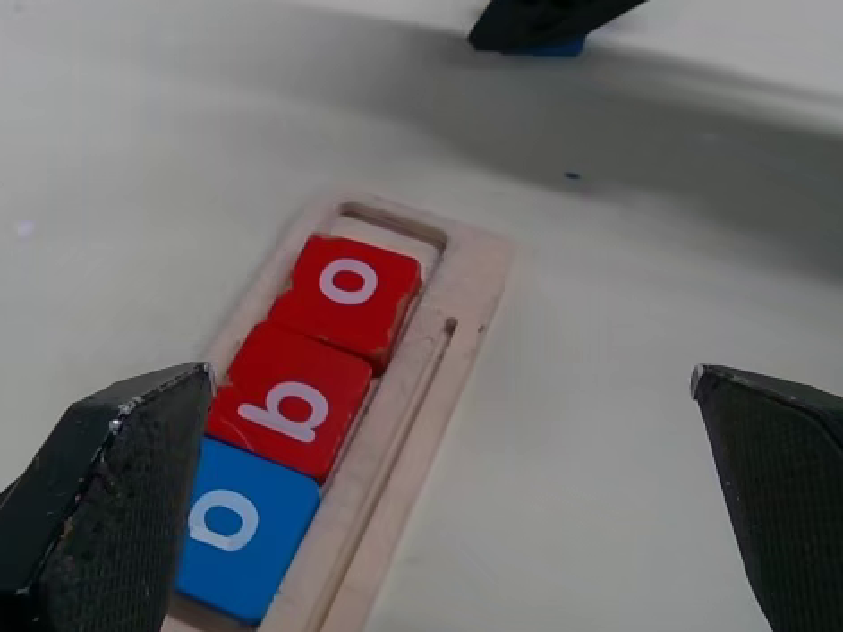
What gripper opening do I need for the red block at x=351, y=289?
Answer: 3.1 cm
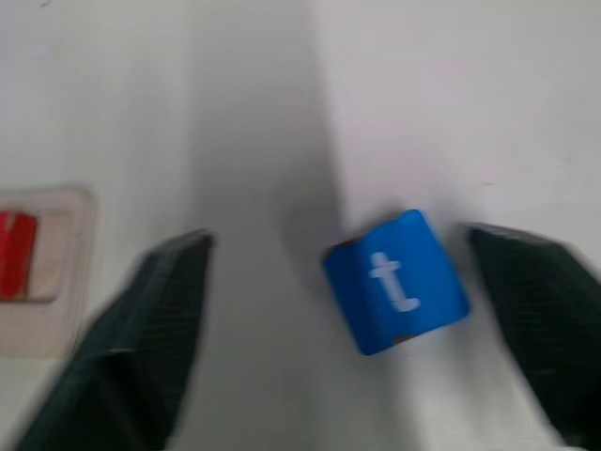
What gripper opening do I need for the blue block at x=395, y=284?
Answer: 3.1 cm
